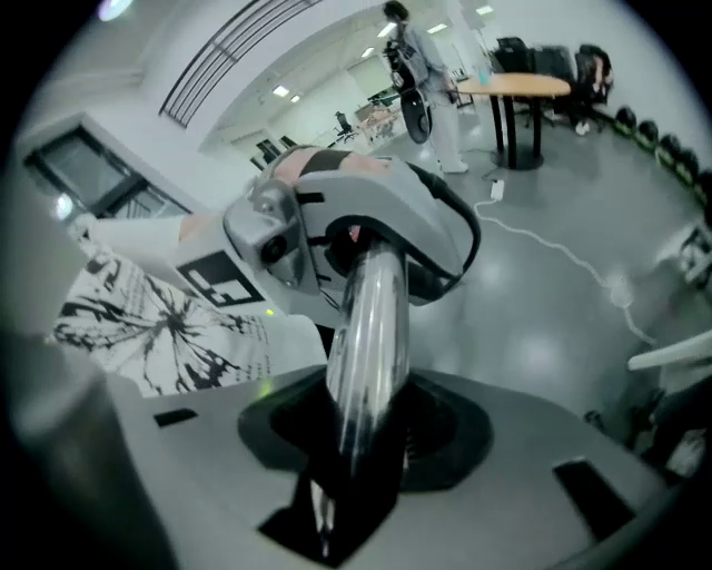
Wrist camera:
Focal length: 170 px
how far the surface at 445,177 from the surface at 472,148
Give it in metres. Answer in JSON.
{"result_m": 0.68}

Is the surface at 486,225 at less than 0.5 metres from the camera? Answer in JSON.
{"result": false}

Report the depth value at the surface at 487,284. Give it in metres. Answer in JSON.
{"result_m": 0.92}

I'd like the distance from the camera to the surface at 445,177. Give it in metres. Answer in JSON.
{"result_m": 1.51}

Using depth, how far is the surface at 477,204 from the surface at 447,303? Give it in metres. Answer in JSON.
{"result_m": 0.90}

